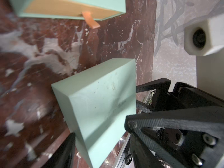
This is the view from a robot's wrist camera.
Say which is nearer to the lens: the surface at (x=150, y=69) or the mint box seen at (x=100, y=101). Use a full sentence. Comparing the surface at (x=150, y=69) with the mint box seen at (x=100, y=101), the nearer to the camera is the mint box seen at (x=100, y=101).
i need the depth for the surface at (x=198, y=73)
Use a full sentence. The range from the camera to the surface at (x=198, y=73) is 5.4 inches.
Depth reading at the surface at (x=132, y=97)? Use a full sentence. Along the camera's viewing axis, the surface at (x=132, y=97) is 5.3 inches out.
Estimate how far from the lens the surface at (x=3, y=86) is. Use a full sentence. From where the picture was taken, the surface at (x=3, y=86) is about 2.2 inches away.
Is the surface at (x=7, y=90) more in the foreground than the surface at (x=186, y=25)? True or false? True.
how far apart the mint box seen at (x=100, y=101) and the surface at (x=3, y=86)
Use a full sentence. The actual distance between the mint box seen at (x=100, y=101) and the surface at (x=3, y=86) is close to 2.7 inches.
